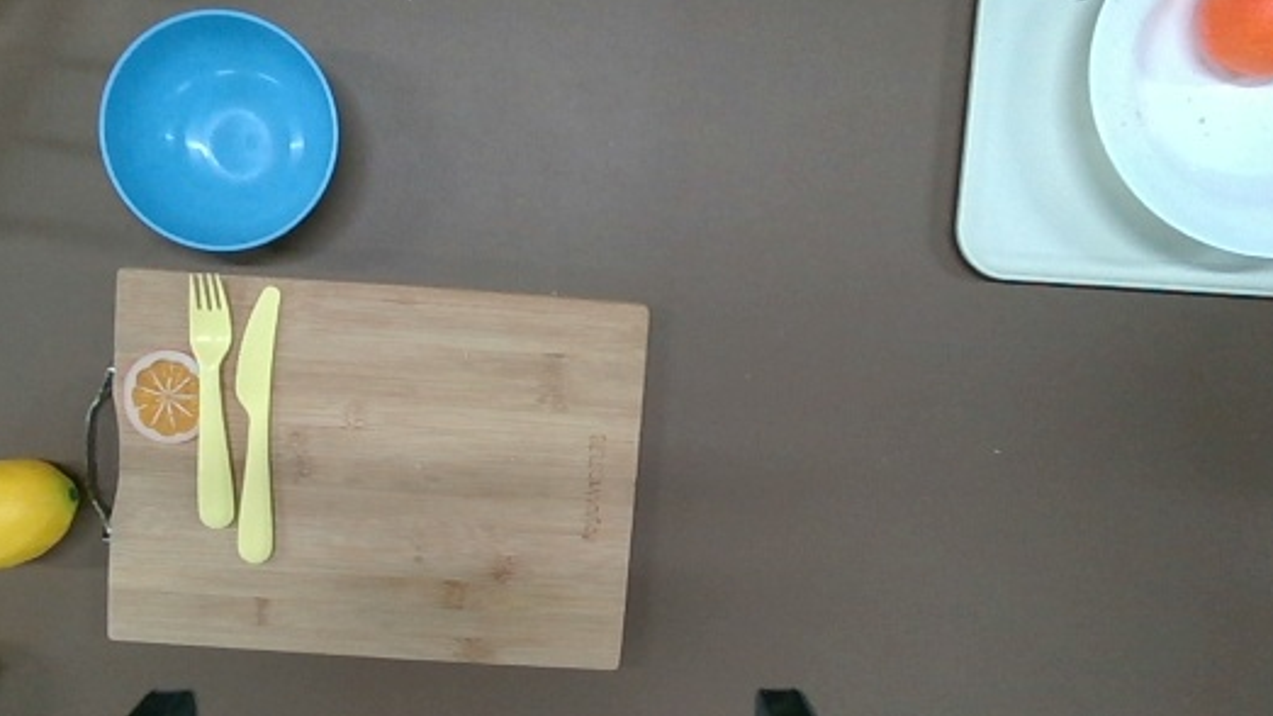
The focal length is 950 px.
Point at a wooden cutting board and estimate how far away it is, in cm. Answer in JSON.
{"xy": [451, 427], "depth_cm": 59.0}
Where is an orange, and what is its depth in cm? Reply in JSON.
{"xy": [1252, 8], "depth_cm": 54.1}
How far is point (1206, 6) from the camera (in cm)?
57.2
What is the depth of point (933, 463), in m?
0.613
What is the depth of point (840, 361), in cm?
60.6
